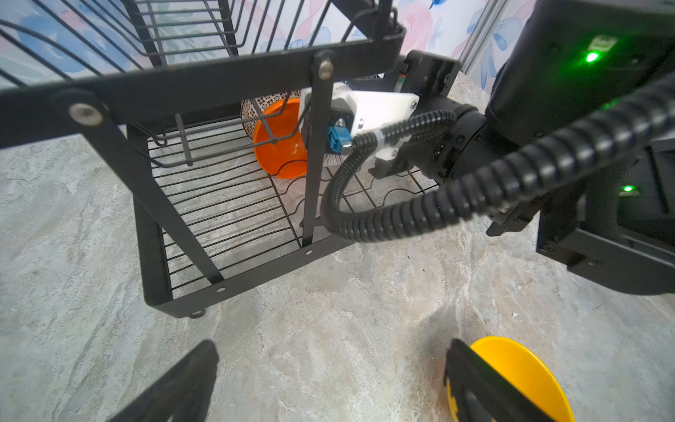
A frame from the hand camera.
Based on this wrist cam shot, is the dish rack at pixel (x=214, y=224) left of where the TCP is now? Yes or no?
yes
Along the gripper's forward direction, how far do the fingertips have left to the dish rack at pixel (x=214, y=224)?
0.230 metres
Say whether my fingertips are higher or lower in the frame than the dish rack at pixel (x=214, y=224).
lower
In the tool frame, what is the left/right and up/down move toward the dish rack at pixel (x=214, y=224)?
left: 0.160 metres; down: 0.070 metres
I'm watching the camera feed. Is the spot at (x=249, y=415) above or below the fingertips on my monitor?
below
